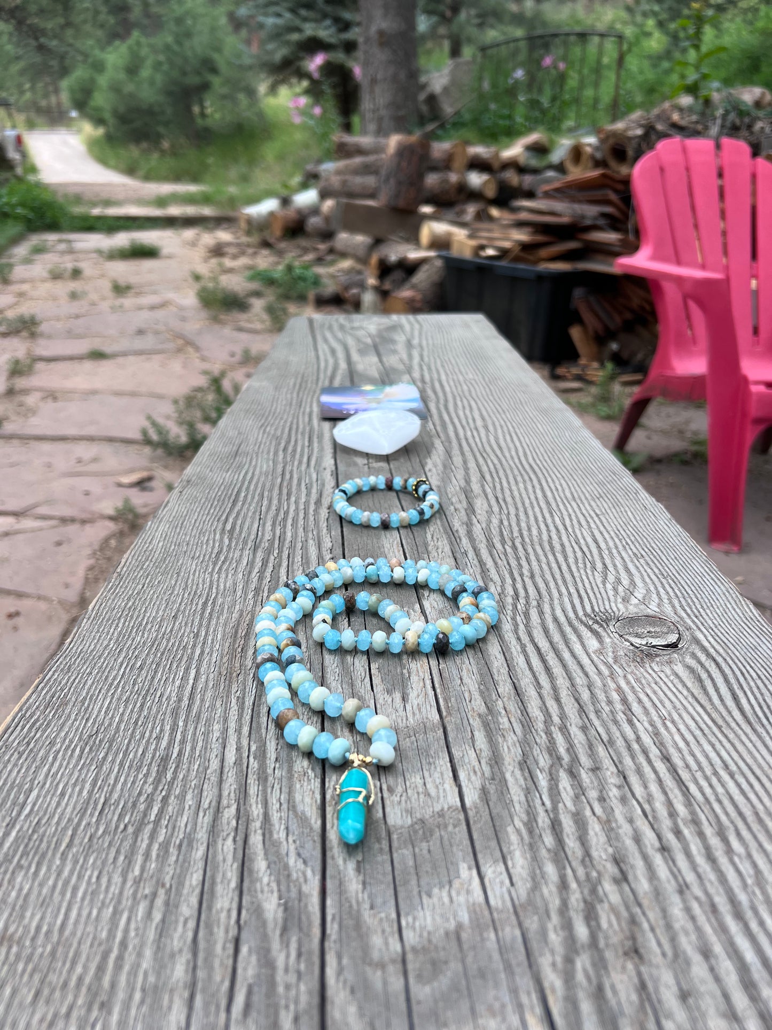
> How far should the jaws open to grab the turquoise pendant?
roughly 1.6 centimetres
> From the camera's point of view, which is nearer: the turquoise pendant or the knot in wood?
the turquoise pendant
